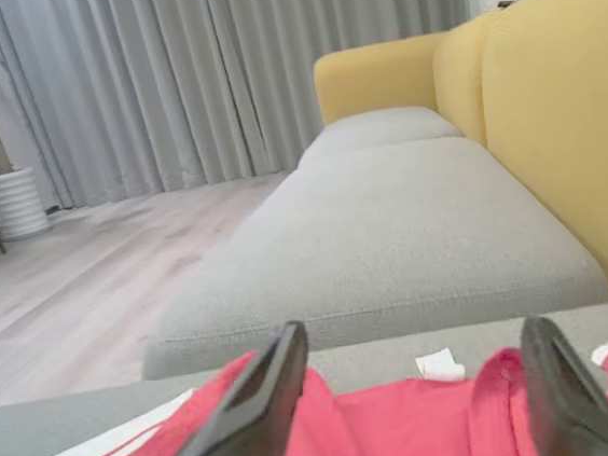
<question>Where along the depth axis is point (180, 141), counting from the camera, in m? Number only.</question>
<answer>3.790</answer>
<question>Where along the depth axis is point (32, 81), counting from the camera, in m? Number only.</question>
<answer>3.806</answer>
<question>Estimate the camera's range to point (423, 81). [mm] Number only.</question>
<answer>2631</answer>
